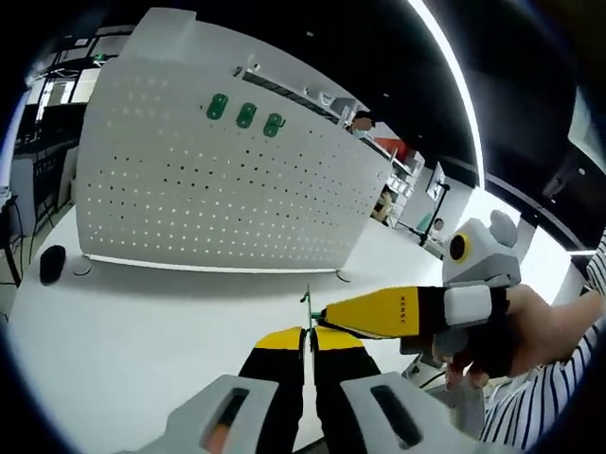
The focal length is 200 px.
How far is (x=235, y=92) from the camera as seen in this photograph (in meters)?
0.25

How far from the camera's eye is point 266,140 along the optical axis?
321 millimetres

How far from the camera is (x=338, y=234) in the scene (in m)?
0.54

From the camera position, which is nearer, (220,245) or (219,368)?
(219,368)

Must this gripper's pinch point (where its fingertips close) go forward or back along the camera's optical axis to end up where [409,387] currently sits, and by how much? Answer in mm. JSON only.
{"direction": "back", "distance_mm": 80}

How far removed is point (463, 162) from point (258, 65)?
454.0cm

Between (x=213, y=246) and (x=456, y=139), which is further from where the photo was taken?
(x=456, y=139)

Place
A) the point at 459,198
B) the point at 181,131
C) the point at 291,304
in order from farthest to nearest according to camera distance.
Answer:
the point at 459,198, the point at 291,304, the point at 181,131

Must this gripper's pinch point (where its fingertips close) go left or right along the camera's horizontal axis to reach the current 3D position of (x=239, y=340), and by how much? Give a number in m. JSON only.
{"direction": "left", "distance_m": 0.101}

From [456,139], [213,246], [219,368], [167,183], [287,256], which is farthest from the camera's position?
[456,139]

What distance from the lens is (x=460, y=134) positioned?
2.49 metres

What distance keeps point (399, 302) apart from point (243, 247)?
0.36 meters

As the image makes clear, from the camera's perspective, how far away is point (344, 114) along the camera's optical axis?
2440 mm

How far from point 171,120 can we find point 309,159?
0.27m

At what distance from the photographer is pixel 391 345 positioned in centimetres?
37.6

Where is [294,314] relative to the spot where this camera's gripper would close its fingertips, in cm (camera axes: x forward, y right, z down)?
(25.5, -1.9, 11.2)

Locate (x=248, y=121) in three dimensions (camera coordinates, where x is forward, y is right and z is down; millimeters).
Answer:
(286, -93, -186)

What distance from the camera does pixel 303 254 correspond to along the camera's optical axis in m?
0.51

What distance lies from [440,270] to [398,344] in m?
1.13

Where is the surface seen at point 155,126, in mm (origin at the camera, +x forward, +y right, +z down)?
(210, -228, -164)

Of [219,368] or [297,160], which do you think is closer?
[219,368]

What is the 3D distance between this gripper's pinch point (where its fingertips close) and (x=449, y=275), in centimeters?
14.0

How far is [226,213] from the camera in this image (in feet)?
1.15

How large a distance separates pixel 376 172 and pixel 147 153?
519 mm

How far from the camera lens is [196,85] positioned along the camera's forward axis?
0.21 metres

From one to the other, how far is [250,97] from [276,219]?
248 millimetres

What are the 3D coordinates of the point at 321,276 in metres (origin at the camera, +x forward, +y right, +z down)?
(0.558, 0.047, 0.122)
